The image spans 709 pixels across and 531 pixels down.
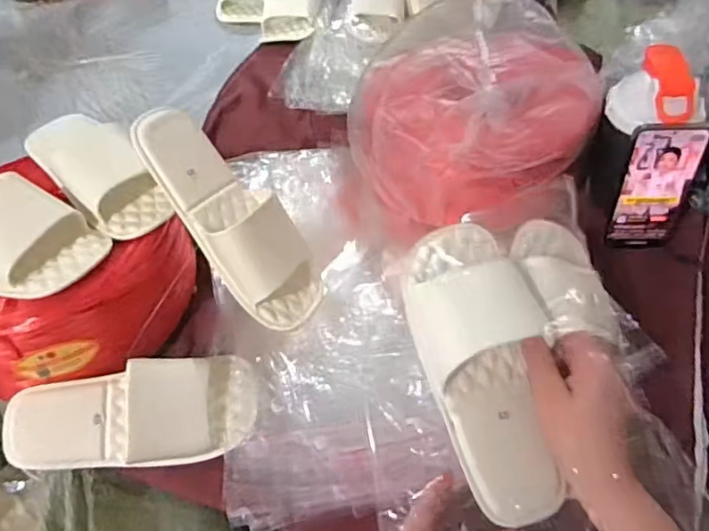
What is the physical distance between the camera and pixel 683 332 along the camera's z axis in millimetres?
603

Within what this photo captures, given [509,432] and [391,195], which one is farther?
[391,195]

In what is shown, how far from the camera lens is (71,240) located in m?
0.585

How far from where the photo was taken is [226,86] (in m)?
0.993

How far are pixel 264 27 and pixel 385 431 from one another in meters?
0.864

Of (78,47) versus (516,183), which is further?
(78,47)

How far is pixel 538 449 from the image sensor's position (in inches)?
17.45

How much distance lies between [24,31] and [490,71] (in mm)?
956

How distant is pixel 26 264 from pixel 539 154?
0.527 meters

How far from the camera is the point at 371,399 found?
0.549 meters

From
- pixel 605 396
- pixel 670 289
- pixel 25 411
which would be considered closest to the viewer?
pixel 605 396

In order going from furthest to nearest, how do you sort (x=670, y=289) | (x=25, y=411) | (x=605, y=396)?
(x=670, y=289) → (x=25, y=411) → (x=605, y=396)

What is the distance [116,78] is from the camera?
1.028m

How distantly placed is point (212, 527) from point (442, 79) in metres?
0.564

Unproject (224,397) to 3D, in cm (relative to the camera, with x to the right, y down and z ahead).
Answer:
(-13.0, 13.2, 57.7)

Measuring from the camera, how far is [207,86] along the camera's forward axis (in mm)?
997

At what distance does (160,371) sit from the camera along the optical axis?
55.7 centimetres

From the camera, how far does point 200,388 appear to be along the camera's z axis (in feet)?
1.842

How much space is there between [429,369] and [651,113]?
0.371 m

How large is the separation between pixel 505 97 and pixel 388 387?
319 millimetres

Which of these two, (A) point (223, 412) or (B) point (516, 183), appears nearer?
(A) point (223, 412)

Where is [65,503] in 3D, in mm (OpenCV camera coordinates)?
(-279, 231, 563)

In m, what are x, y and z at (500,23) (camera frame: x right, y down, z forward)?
(0.204, -0.337, 0.797)
